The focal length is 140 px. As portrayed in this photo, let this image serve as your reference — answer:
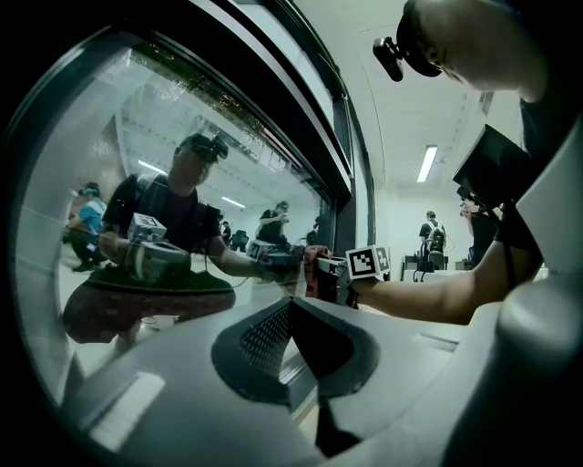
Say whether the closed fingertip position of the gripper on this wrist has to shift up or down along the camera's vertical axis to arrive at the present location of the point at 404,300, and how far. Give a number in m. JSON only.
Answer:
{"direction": "down", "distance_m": 0.091}

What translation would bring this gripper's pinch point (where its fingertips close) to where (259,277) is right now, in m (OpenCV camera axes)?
(-0.091, 0.059, 0.214)

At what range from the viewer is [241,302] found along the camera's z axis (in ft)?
0.921

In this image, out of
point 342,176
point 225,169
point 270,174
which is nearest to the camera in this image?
point 225,169

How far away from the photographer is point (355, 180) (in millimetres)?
644

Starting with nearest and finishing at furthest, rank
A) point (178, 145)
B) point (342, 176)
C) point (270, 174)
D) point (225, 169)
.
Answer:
1. point (178, 145)
2. point (225, 169)
3. point (270, 174)
4. point (342, 176)

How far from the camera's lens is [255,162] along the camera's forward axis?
1.021ft

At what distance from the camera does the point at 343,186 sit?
0.535 metres

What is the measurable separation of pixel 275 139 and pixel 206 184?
223 millimetres

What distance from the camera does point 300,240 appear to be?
1.499 ft

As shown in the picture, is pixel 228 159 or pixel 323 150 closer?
pixel 228 159

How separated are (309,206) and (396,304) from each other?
39.8 centimetres

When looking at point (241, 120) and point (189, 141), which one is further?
point (241, 120)

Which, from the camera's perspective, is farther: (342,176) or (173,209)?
(342,176)

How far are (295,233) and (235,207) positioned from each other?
21.4 centimetres

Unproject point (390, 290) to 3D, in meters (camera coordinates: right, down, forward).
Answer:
(0.212, 0.127, 0.250)

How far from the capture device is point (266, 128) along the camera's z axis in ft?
0.969

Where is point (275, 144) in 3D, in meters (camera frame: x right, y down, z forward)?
(-0.048, -0.244, 0.344)

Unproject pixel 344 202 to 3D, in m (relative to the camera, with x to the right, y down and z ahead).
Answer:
(0.253, -0.142, 0.640)

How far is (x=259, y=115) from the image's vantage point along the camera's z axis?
0.854 ft

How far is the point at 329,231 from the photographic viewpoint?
63.3 cm

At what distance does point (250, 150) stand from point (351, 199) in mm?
508

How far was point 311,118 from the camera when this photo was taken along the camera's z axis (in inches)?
10.57

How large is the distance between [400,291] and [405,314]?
51 mm

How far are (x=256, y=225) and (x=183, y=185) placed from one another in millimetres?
175

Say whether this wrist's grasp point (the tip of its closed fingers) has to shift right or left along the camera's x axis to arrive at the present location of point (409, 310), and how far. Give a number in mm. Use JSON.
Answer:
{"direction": "right", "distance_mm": 235}

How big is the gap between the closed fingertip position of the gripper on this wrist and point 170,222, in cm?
22.8
